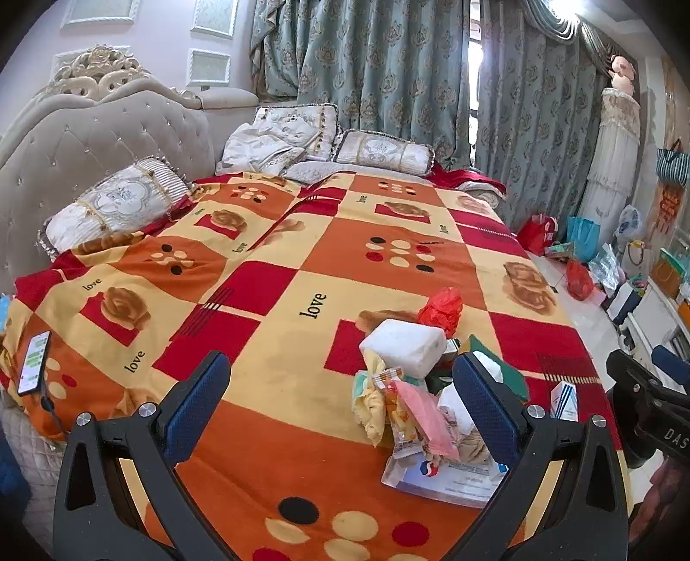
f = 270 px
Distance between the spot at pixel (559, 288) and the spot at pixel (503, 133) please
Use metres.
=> Taking depth into account, the spot at pixel (559, 288) and the spot at pixel (503, 133) are 1.277m apart.
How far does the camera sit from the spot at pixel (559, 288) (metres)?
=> Looking through the camera, the spot at pixel (559, 288) is about 1.434m away.
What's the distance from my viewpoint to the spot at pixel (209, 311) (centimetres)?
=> The spot at pixel (209, 311) is at a depth of 35.8cm.
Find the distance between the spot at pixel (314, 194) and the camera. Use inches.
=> Seen from the camera, the spot at pixel (314, 194) lies at a depth of 31.7in.
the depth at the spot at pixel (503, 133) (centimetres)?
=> Along the camera's viewing axis, the spot at pixel (503, 133) is 159.1cm out.
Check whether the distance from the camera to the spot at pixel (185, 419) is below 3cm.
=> Nope.
